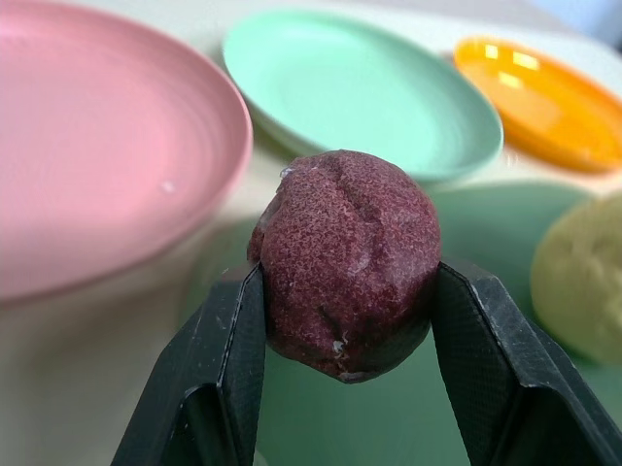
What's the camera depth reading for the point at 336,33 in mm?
around 317 mm
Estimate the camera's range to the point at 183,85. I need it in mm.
around 222 mm
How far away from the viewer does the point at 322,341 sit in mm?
around 86 mm
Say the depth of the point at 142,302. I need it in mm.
around 136 mm
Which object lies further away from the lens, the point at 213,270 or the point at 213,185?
the point at 213,185
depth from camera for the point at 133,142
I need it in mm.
around 190 mm
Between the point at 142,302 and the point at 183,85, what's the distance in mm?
around 141 mm
